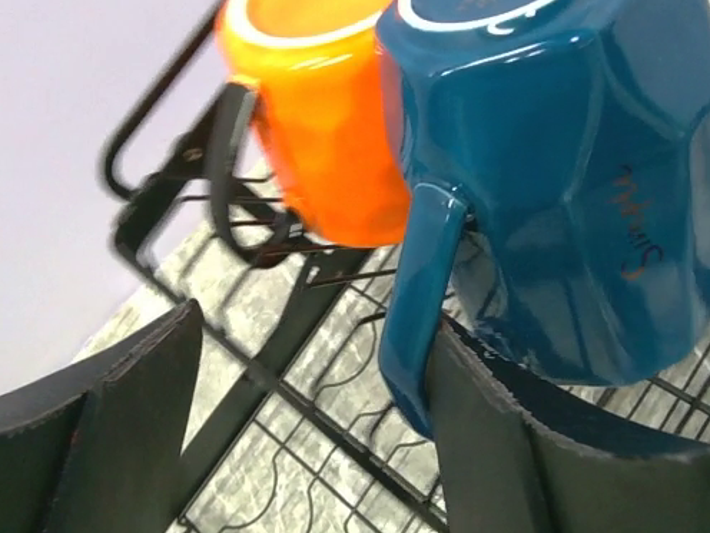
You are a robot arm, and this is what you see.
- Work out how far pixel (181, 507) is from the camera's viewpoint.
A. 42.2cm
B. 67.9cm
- A.
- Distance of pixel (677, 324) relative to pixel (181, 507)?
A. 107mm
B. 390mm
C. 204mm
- B.
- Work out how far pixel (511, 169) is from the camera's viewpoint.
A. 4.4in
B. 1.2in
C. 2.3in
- A.
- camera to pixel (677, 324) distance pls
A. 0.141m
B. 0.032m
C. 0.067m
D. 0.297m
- A.
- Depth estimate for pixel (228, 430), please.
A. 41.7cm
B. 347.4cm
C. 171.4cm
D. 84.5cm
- A.
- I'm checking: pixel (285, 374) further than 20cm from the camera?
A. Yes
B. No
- A.
